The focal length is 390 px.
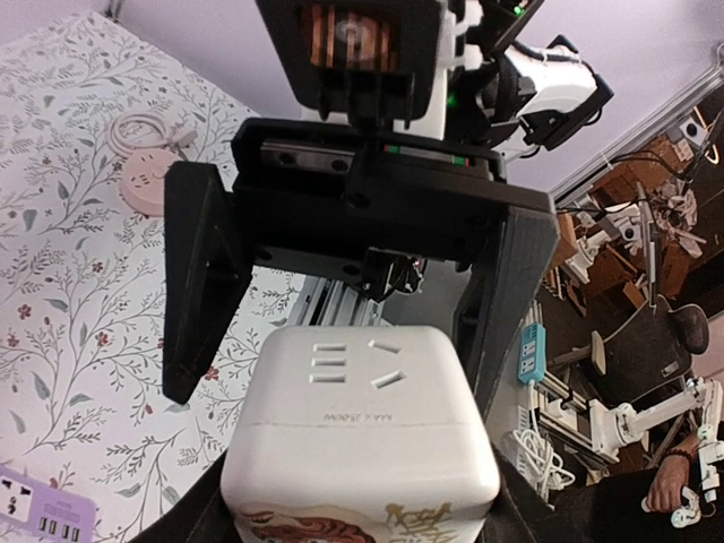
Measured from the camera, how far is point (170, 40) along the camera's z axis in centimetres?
66.4

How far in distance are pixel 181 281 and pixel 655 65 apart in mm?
791

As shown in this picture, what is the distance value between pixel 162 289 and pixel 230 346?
109 millimetres

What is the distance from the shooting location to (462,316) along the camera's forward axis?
0.15 m

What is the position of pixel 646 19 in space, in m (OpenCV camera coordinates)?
(0.497, -0.425, 0.442)

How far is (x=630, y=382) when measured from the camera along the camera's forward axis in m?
1.52

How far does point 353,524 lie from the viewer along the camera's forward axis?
2.50 inches

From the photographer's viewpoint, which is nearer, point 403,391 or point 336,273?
point 403,391

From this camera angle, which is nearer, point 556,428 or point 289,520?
point 289,520

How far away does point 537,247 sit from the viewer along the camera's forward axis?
0.11m

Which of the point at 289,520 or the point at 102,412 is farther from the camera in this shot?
the point at 102,412

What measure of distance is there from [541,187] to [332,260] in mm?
703

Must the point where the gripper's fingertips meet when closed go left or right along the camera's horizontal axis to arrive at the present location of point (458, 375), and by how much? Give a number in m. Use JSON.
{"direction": "right", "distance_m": 0.024}

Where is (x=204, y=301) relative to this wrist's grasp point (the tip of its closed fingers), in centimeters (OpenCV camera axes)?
(-6.0, -3.9, 4.9)

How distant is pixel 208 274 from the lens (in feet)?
0.50

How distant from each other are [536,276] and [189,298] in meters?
0.11

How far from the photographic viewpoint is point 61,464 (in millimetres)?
260

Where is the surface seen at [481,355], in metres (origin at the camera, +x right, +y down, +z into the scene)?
(0.036, 0.026, 0.107)

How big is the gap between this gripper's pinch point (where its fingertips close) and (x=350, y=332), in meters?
0.04

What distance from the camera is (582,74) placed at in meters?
0.32

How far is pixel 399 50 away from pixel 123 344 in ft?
1.36

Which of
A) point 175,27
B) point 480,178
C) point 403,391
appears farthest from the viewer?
point 175,27

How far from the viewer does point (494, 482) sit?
0.214ft

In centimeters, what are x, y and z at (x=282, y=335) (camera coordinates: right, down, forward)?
(-2.1, 1.9, 10.5)

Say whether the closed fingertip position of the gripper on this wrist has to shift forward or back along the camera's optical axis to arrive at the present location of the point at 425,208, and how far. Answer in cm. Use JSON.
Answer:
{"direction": "forward", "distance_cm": 3.3}

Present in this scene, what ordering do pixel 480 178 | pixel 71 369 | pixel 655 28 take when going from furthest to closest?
pixel 655 28, pixel 71 369, pixel 480 178

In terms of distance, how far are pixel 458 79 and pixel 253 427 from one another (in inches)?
8.74
